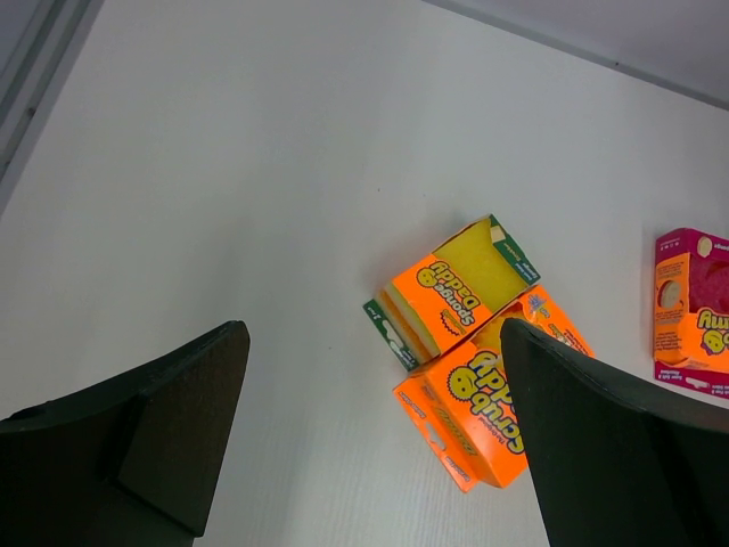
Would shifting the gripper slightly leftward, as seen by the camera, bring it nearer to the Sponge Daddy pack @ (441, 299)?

no

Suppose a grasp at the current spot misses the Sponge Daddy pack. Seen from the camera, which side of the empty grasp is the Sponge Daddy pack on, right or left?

right

